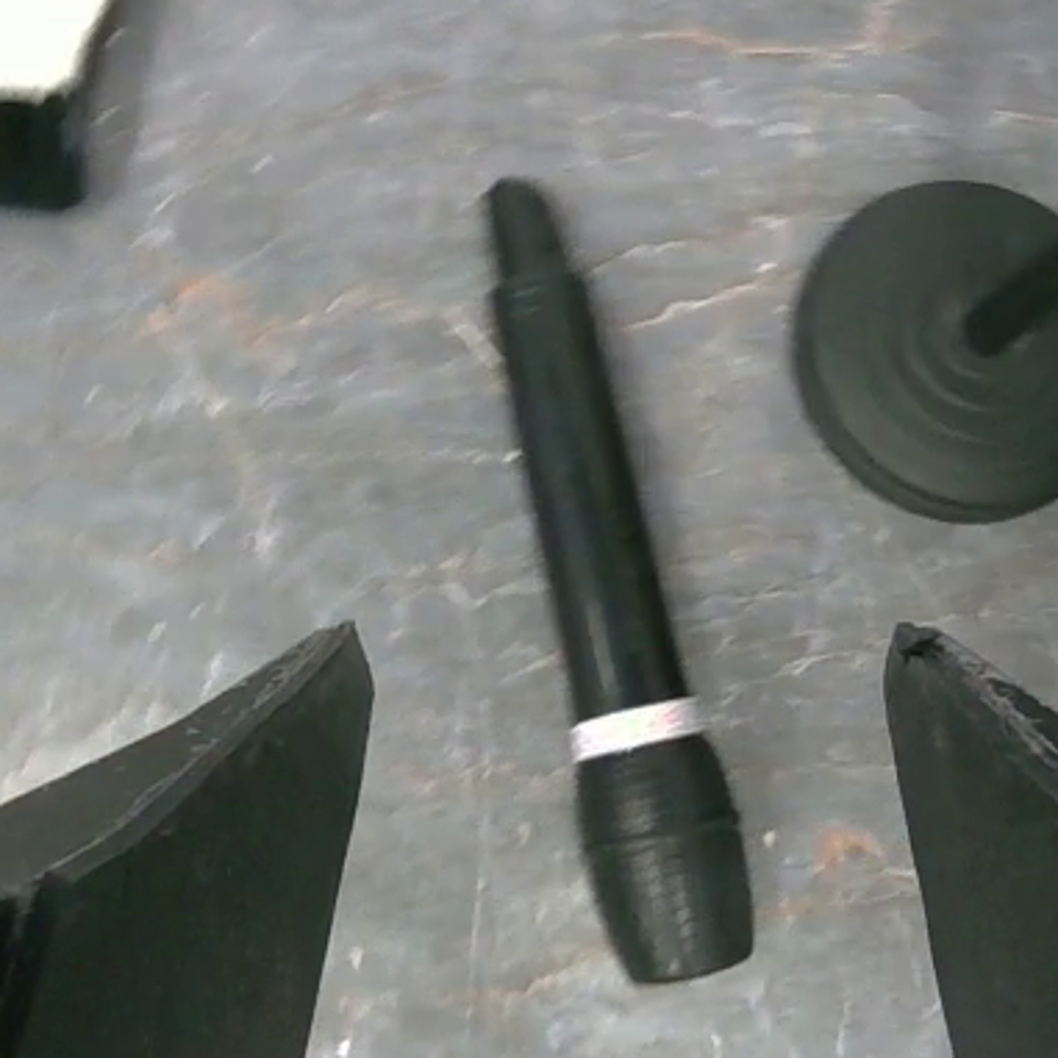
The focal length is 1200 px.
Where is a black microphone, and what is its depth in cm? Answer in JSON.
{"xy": [656, 803], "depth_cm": 31.3}
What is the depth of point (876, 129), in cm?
40.2
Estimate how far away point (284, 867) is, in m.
0.113
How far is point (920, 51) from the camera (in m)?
0.410
